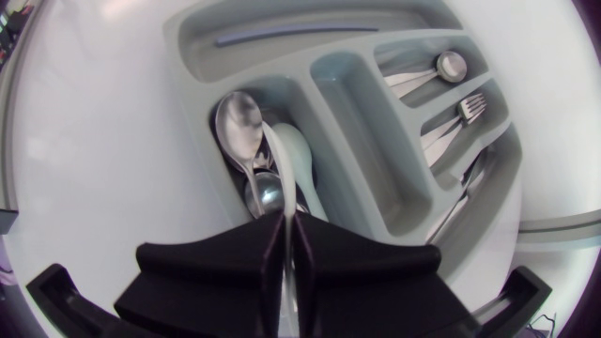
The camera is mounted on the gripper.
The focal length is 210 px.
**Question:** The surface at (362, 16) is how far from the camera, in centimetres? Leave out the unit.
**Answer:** 20.0

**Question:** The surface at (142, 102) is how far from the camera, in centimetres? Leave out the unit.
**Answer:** 13.3

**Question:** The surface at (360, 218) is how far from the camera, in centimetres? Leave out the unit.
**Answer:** 11.6

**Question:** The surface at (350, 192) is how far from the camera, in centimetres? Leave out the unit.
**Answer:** 11.6

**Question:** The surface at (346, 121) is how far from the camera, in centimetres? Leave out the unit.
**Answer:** 15.3

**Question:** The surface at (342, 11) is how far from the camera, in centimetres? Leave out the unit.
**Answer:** 19.0

